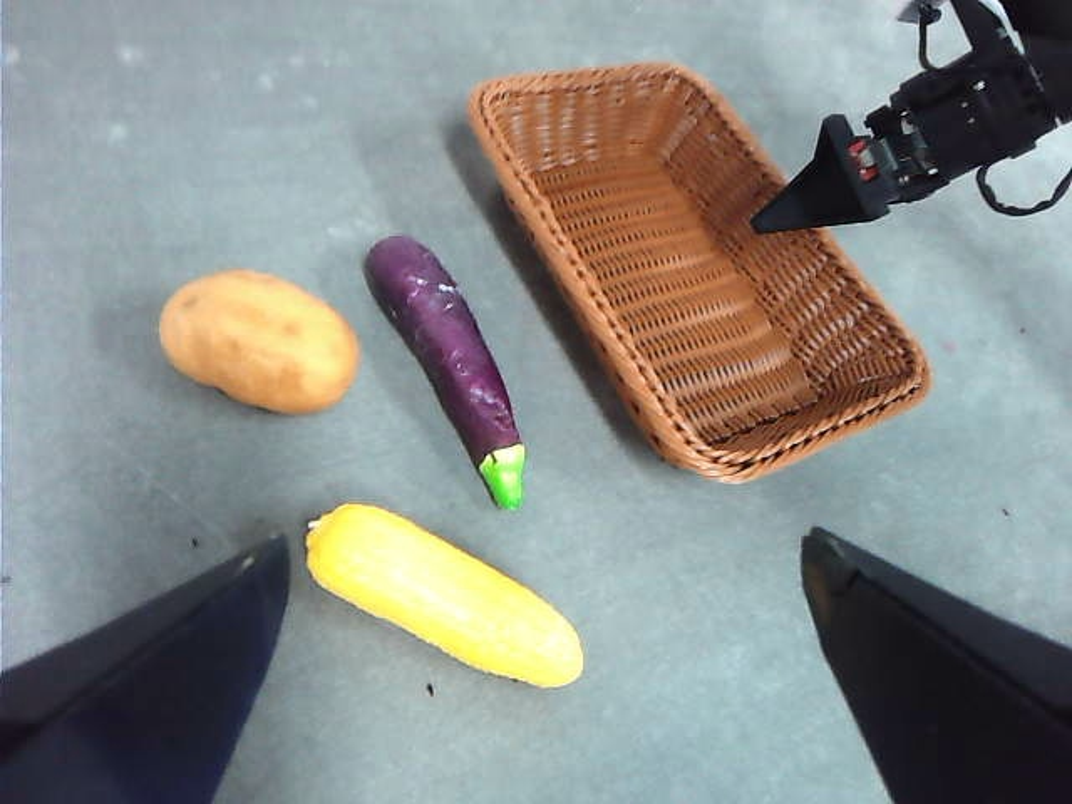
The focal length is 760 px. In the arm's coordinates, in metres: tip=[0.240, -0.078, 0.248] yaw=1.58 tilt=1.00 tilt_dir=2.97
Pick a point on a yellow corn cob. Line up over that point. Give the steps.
Yellow corn cob: at (374, 560)
Where the gripper would land: (401, 783)
Error right in the picture: about -0.025 m
Error up in the picture: about 0.077 m
Picture right, in the arm's axes = (cos(yaw), sin(yaw)) = (cos(1.58), sin(1.58)) = (-0.009, 1.000)
Picture up, in the arm's axes = (-sin(yaw), cos(yaw)) = (-1.000, -0.009)
Move = error right * picture right + error up * picture up = -0.025 * (-0.009, 1.000) + 0.077 * (-1.000, -0.009) = (-0.077, -0.026) m
Goal = tip + move = (0.240, -0.078) + (-0.077, -0.026) = (0.163, -0.104) m
Length of the move = sqrt((-0.077)^2 + (-0.026)^2) = 0.081 m
Lined up before the move (within 0.02 m)? 0.081 >= 0.02, so no
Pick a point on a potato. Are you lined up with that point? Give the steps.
Potato: at (243, 334)
Where the gripper would land: (401, 783)
Error right in the picture: about -0.097 m
Error up in the picture: about 0.172 m
Picture right, in the arm's axes = (cos(yaw), sin(yaw)) = (cos(1.58), sin(1.58)) = (-0.009, 1.000)
Picture up, in the arm's axes = (-sin(yaw), cos(yaw)) = (-1.000, -0.009)
Move = error right * picture right + error up * picture up = -0.097 * (-0.009, 1.000) + 0.172 * (-1.000, -0.009) = (-0.171, -0.099) m
Goal = tip + move = (0.240, -0.078) + (-0.171, -0.099) = (0.069, -0.177) m
Length of the move = sqrt((-0.171)^2 + (-0.099)^2) = 0.198 m
Lined up (within 0.02 m)? 0.198 >= 0.02, so no
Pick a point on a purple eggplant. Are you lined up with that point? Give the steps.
Purple eggplant: at (411, 285)
Where the gripper would land: (401, 783)
Error right in the picture: about -0.026 m
Error up in the picture: about 0.235 m
Picture right, in the arm's axes = (cos(yaw), sin(yaw)) = (cos(1.58), sin(1.58)) = (-0.009, 1.000)
Picture up, in the arm's axes = (-sin(yaw), cos(yaw)) = (-1.000, -0.009)
Move = error right * picture right + error up * picture up = -0.026 * (-0.009, 1.000) + 0.235 * (-1.000, -0.009) = (-0.235, -0.028) m
Goal = tip + move = (0.240, -0.078) + (-0.235, -0.028) = (0.005, -0.106) m
Length of the move = sqrt((-0.235)^2 + (-0.028)^2) = 0.237 m
Lined up (within 0.02 m)? 0.237 >= 0.02, so no
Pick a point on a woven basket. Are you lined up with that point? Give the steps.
Woven basket: at (749, 350)
Where the gripper would land: (401, 783)
Error right in the picture: about 0.197 m
Error up in the picture: about 0.262 m
Picture right, in the arm's axes = (cos(yaw), sin(yaw)) = (cos(1.58), sin(1.58)) = (-0.009, 1.000)
Picture up, in the arm's axes = (-sin(yaw), cos(yaw)) = (-1.000, -0.009)
Move = error right * picture right + error up * picture up = 0.197 * (-0.009, 1.000) + 0.262 * (-1.000, -0.009) = (-0.264, 0.195) m
Goal = tip + move = (0.240, -0.078) + (-0.264, 0.195) = (-0.024, 0.117) m
Length of the move = sqrt((-0.264)^2 + 0.195^2) = 0.328 m
Lined up (within 0.02 m)? 0.328 >= 0.02, so no
